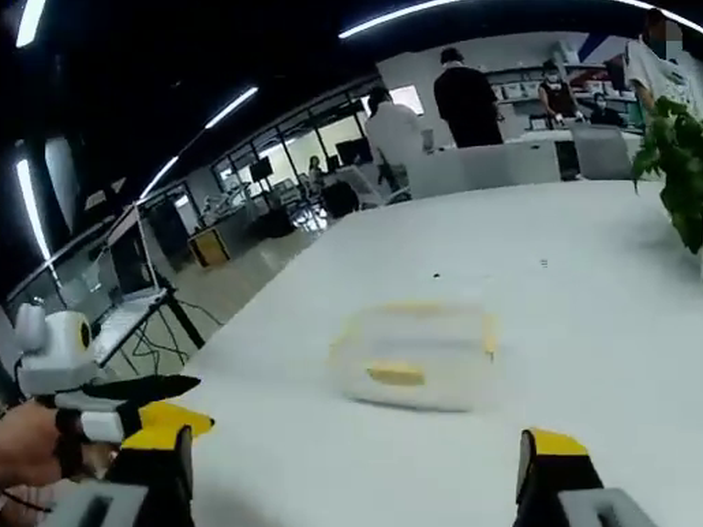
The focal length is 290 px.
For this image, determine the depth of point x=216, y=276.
422.7 centimetres
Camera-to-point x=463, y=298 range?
43.9 centimetres
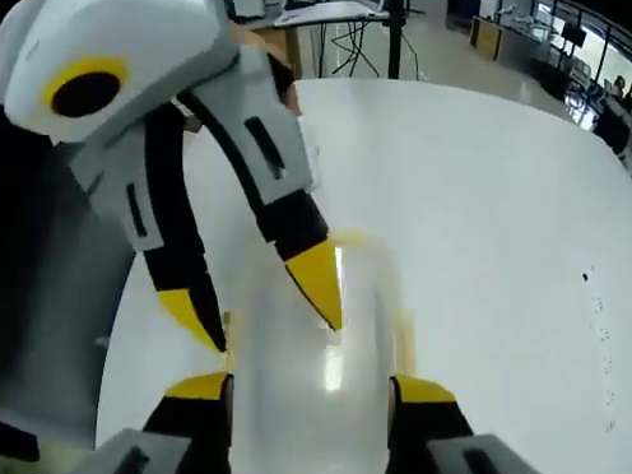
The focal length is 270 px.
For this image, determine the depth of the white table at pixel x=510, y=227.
27.0 centimetres
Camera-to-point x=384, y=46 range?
265.3 centimetres
